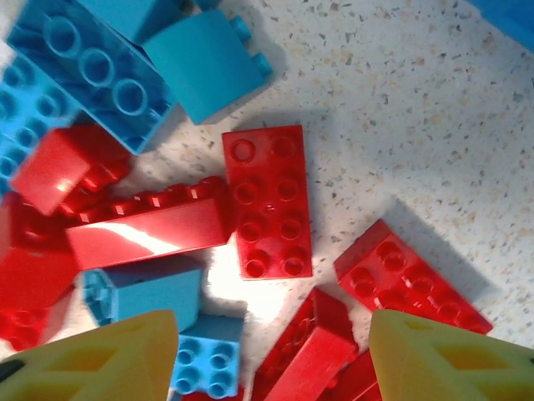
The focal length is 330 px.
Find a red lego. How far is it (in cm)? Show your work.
Location: (265, 163)
Edges: (262, 128), (275, 277)
Span in the image = sqrt((275 - 262)**2 + (277 - 128)**2) = 150 px
Real span ~ 6.2 cm
Depth = focal length * real span / span in the image = 330 * 6.2 / 150 = 13.6 cm
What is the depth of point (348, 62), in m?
0.13
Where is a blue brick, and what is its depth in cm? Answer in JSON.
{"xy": [93, 63], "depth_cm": 12.7}
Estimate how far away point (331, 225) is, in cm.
15.2
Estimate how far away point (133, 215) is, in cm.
12.5
